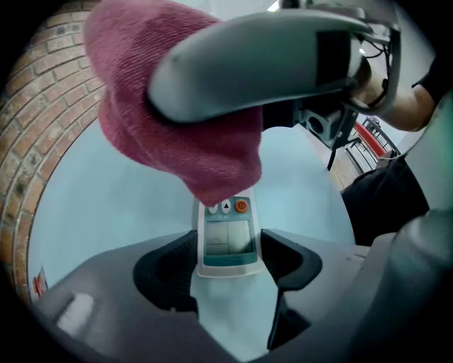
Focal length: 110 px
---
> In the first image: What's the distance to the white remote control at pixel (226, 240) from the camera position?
2.5 inches
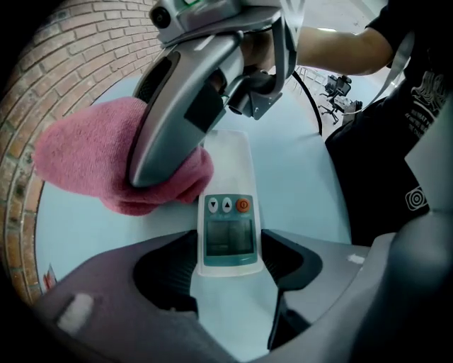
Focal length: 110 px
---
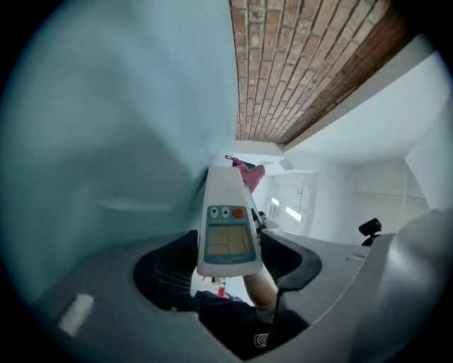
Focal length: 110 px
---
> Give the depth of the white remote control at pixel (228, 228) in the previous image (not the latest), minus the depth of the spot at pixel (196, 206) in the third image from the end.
-1.1 inches
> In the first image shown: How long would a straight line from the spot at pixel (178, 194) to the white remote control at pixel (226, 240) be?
3.2 inches
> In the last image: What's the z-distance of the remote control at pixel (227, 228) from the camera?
3.4 inches
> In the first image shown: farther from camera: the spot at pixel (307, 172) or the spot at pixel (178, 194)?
the spot at pixel (307, 172)
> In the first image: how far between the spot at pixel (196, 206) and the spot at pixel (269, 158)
5.1 inches
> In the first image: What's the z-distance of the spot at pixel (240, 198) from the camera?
3.1 inches
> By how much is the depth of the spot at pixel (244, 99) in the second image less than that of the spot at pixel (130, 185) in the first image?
1.1 inches
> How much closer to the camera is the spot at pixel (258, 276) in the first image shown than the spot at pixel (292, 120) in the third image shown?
28.6 inches
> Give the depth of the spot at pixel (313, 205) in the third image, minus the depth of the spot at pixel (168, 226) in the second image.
53.8 inches
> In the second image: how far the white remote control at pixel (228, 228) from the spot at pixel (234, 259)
1.0 inches
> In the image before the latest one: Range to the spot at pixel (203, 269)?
2.8 inches
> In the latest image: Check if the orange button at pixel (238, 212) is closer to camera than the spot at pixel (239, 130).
yes
